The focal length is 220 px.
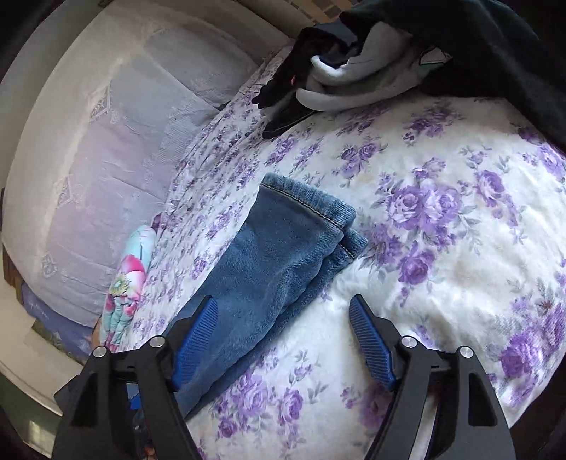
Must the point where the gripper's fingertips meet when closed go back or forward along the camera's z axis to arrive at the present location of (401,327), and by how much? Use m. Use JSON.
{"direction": "back", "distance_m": 0.041}

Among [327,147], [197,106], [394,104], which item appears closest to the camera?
[394,104]

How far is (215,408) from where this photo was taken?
0.441 ft

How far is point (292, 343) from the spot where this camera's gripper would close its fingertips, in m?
0.033

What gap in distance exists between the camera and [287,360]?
0.128 meters

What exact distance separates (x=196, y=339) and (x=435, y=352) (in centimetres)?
10.2

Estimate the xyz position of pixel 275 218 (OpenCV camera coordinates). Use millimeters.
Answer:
(-7, -18, 170)

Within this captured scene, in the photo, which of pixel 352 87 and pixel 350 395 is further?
pixel 352 87

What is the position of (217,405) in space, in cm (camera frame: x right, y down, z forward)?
(-5.5, 13.6, 13.6)

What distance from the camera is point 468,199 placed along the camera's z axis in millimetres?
83

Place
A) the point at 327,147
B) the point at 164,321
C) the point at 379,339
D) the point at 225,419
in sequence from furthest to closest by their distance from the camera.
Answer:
the point at 164,321
the point at 327,147
the point at 225,419
the point at 379,339

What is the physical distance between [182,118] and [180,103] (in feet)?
0.212

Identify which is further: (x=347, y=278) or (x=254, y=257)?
(x=254, y=257)

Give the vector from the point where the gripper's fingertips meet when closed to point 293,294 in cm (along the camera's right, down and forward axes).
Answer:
(0.5, -0.2, 0.7)

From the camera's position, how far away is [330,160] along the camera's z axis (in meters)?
0.209

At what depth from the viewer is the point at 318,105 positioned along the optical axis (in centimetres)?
26.0

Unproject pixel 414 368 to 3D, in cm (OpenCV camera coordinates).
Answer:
(4.4, 4.3, 5.5)

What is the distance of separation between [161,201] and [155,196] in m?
0.035

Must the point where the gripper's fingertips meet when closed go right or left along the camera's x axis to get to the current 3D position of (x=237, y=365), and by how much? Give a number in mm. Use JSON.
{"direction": "left", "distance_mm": 37}

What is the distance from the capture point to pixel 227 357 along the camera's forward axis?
142 mm

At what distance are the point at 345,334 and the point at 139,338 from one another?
543 mm

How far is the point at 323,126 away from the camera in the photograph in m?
0.274

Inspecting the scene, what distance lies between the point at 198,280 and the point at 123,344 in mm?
605

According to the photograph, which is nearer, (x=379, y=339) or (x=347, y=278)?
(x=379, y=339)

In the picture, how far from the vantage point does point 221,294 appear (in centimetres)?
19.8

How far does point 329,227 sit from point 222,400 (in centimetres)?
15.8

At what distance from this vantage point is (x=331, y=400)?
0.088 m
